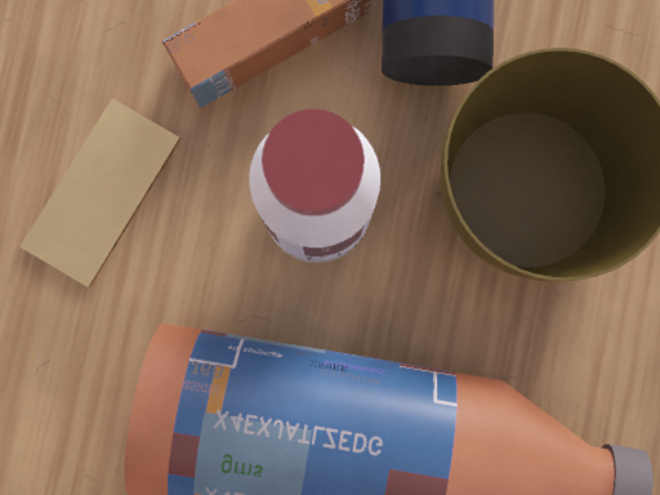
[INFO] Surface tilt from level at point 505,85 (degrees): 83 degrees
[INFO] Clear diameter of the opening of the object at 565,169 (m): 0.079 m
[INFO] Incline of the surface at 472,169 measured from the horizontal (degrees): 0 degrees
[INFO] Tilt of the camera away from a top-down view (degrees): 5 degrees
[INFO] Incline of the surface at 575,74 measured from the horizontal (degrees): 85 degrees
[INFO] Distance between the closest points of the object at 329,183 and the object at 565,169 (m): 0.023 m
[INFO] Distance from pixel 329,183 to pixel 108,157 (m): 0.144 m
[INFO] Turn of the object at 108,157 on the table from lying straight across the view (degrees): 60 degrees
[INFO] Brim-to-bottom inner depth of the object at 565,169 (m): 0.060 m
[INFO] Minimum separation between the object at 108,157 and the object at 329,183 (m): 0.042 m
